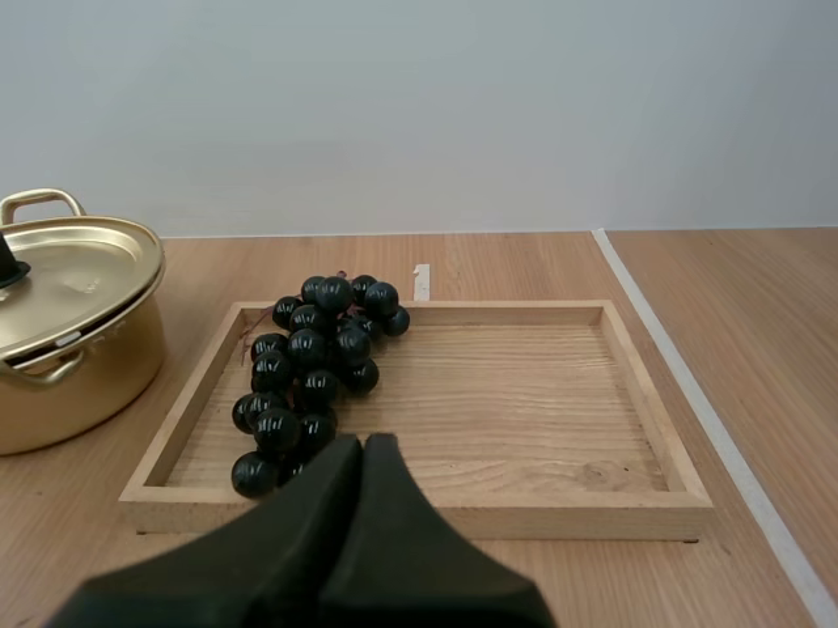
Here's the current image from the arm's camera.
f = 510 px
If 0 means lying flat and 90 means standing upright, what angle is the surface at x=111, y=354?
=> ~78°
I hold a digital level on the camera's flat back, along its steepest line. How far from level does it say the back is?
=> ~55°
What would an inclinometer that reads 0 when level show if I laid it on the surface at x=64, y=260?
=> ~10°
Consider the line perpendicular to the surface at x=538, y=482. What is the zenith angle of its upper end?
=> ~1°
